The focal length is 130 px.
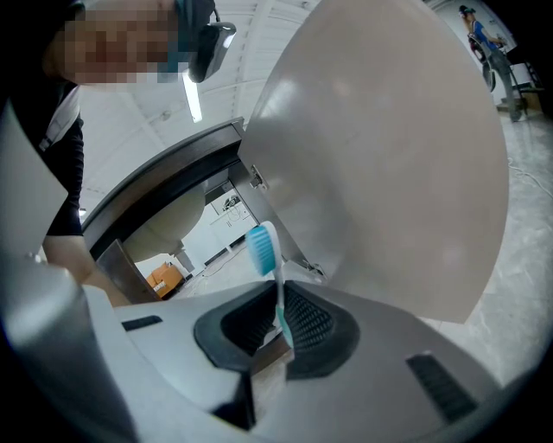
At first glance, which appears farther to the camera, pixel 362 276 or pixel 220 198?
pixel 220 198

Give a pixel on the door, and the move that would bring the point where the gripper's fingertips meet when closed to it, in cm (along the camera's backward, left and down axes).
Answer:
(389, 173), offset (0.9, -10.8, -9.5)

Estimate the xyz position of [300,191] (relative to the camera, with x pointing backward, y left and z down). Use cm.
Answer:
(-20.9, -3.3, -4.4)

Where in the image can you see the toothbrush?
(267, 255)

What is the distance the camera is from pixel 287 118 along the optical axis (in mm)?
141

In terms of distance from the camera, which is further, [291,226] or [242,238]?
[242,238]

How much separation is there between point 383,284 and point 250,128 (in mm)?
362

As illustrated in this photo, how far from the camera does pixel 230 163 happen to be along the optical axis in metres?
0.288

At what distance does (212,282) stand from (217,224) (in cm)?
128.6

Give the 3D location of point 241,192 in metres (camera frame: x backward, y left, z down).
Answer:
(-0.604, 0.186, -0.124)

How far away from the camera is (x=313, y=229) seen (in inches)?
9.73

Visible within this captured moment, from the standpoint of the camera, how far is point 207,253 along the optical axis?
2934 mm

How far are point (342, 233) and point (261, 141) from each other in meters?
0.201

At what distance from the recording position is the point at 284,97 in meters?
0.122

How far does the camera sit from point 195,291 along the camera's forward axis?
1.674 m

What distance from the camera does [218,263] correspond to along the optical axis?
246.5 centimetres

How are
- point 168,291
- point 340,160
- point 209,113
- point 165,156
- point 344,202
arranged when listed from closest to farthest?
point 340,160 → point 344,202 → point 165,156 → point 168,291 → point 209,113

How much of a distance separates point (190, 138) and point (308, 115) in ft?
0.872

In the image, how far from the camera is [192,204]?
1.357ft
